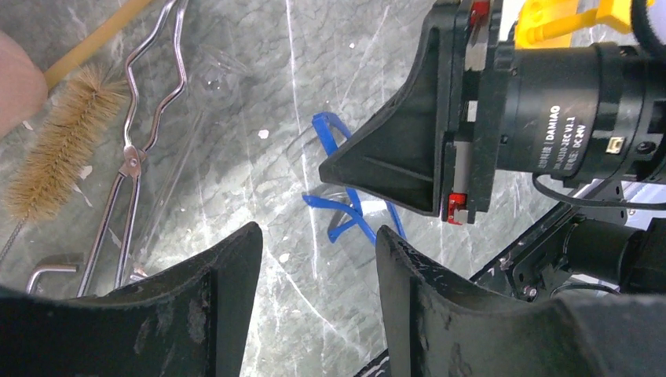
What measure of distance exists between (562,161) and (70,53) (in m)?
0.262

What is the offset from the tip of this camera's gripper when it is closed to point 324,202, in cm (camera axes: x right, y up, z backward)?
(0.0, 0.8, -11.4)

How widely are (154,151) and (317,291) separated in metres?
0.161

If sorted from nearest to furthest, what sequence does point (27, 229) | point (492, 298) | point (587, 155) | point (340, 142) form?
point (492, 298), point (587, 155), point (27, 229), point (340, 142)

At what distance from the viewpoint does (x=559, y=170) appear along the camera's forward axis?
14.8 centimetres

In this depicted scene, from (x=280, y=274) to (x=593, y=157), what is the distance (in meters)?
0.208

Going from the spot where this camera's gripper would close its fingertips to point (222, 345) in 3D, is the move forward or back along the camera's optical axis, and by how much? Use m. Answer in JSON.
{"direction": "back", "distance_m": 0.054}

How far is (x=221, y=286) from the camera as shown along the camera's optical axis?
3.67 inches

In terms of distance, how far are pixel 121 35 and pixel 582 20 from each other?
340 millimetres

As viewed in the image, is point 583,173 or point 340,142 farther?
point 340,142

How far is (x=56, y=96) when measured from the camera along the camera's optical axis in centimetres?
19.3

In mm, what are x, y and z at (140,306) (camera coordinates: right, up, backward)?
(-33, -20, -57)

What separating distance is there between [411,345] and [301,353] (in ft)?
0.725

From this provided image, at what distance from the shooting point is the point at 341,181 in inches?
8.65

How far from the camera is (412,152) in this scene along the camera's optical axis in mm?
181

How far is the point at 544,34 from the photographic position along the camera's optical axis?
30.5 cm

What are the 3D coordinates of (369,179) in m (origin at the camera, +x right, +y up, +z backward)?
(0.023, 0.007, -0.208)

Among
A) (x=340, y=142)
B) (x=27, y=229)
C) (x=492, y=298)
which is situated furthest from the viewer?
(x=340, y=142)

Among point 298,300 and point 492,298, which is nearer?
point 492,298

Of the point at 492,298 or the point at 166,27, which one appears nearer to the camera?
the point at 492,298

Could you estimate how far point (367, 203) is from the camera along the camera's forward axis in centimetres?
28.3

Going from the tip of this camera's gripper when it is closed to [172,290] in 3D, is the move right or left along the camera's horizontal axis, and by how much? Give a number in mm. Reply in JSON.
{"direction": "left", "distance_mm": 29}

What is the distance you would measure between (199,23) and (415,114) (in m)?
0.155

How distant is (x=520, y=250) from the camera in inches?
14.41

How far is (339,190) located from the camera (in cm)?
27.3

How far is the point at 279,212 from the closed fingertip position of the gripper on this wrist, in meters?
0.112

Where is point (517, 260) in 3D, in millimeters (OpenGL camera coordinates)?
(198, -74, -359)
